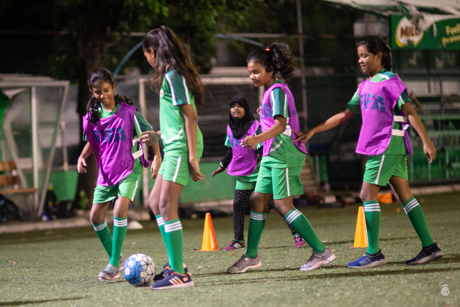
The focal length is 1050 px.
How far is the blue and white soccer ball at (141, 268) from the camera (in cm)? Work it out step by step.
Edges: (122, 270), (155, 269)
Physical span ≈ 25.6 cm
Apparent span = √((155 − 122)² + (270 − 269)²) = 33 px
Distance = focal length × physical span ÷ apparent span = 1050 × 25.6 ÷ 33 = 814.5 cm
